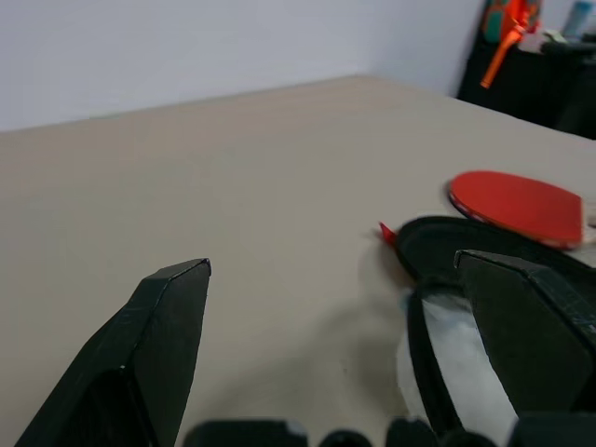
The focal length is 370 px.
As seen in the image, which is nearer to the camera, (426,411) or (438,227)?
(426,411)

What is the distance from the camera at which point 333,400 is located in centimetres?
18.1

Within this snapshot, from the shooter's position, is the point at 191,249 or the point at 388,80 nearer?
the point at 191,249

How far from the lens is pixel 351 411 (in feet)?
0.579

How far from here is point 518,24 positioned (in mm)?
890

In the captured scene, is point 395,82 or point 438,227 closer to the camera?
point 438,227

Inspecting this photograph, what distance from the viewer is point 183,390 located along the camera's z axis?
0.080 m

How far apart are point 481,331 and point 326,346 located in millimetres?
129

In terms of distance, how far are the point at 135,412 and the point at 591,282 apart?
0.325 m

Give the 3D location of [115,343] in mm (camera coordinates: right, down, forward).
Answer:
(-32, 20, 63)

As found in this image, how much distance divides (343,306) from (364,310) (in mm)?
14

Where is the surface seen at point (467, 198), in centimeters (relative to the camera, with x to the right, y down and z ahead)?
(16.7, -2.6, 35.7)

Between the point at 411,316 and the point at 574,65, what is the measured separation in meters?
1.060

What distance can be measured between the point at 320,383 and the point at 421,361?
3.21 inches

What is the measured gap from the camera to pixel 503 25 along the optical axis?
90.4 centimetres

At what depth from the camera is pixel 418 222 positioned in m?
0.308

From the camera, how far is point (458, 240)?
30.0 centimetres

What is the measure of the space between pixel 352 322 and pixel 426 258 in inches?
3.40

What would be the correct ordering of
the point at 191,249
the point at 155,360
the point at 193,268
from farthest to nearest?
the point at 191,249 → the point at 193,268 → the point at 155,360

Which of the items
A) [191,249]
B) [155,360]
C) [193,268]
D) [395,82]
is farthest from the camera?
[395,82]

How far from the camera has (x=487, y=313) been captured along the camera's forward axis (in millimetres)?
88

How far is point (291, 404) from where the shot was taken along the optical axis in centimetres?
17.6

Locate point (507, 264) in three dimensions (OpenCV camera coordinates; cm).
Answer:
(4.7, 0.9, 8.2)
